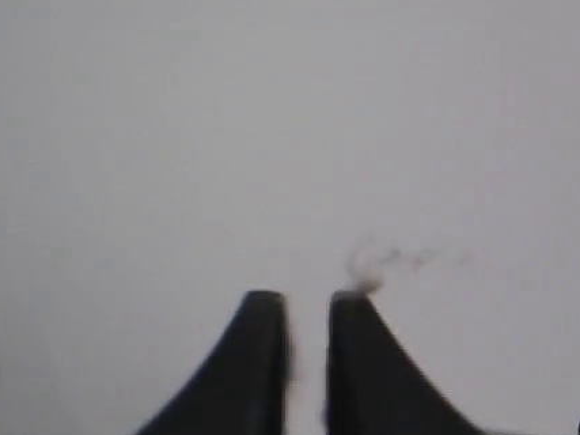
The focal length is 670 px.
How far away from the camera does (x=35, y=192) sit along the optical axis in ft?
3.017

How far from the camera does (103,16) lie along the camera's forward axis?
2.716 feet

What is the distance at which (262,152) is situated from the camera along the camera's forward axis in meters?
0.756

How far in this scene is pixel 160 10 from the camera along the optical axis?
789 mm

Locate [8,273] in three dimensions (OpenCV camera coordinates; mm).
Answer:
(-397, 78, 965)

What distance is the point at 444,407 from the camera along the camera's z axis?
0.082m

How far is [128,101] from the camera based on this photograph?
32.70 inches

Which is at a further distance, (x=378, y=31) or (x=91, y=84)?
(x=91, y=84)

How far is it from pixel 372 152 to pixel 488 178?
0.395 feet

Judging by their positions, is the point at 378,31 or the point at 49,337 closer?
the point at 378,31

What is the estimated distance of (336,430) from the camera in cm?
11.1

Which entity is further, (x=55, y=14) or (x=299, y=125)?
(x=55, y=14)

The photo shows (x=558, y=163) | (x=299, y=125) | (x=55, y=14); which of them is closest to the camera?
(x=558, y=163)

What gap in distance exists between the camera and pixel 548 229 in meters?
0.621

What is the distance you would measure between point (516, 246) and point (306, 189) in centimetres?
22.7

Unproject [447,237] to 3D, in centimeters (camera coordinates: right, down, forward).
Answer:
(15.6, 1.9, 67.1)

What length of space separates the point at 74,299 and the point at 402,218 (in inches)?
18.78

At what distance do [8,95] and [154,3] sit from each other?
26.9 centimetres

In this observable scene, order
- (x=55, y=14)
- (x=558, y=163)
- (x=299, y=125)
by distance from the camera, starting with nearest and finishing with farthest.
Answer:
(x=558, y=163), (x=299, y=125), (x=55, y=14)

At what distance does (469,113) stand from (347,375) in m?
0.574

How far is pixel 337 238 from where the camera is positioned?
73.5 cm

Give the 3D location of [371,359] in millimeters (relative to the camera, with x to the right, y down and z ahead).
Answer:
(11, 19, 94)

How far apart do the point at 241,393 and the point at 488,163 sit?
588mm
